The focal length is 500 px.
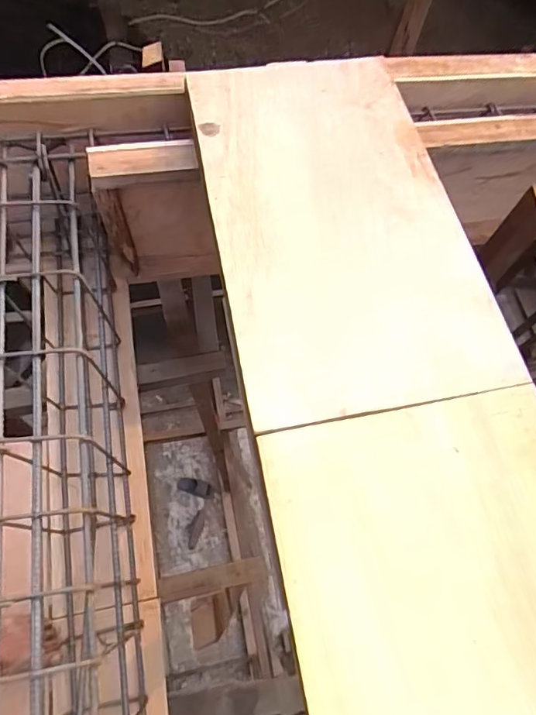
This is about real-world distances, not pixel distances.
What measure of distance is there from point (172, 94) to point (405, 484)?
869 mm

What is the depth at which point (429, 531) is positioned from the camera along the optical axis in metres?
0.624

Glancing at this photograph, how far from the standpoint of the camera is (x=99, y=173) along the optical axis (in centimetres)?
93.7

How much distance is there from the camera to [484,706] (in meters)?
0.550

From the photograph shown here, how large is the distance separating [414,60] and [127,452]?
1096mm

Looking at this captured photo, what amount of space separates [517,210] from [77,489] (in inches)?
42.99

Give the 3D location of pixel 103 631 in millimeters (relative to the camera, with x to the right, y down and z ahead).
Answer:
(-319, 532, 991)

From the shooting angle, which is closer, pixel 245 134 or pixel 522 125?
pixel 245 134

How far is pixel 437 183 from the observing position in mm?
875

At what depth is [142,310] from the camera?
7.900 feet

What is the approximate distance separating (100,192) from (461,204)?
3.033 feet

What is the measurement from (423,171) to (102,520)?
92.2 cm

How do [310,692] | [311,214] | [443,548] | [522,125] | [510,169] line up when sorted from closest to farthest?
[310,692] → [443,548] → [311,214] → [522,125] → [510,169]

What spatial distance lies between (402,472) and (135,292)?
1.955 m

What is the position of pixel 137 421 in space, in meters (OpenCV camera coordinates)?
(-0.302, 0.147, 1.181)

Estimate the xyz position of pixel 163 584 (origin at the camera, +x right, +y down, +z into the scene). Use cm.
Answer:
(-21.9, 47.9, 107.3)

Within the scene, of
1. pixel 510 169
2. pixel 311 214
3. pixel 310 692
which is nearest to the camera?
pixel 310 692

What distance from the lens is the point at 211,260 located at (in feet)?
4.217

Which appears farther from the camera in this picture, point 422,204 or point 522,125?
point 522,125

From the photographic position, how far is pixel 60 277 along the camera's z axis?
1243 mm

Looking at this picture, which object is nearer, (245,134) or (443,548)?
(443,548)

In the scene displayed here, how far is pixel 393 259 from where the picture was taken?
2.662 feet

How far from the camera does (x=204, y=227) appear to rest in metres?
1.152
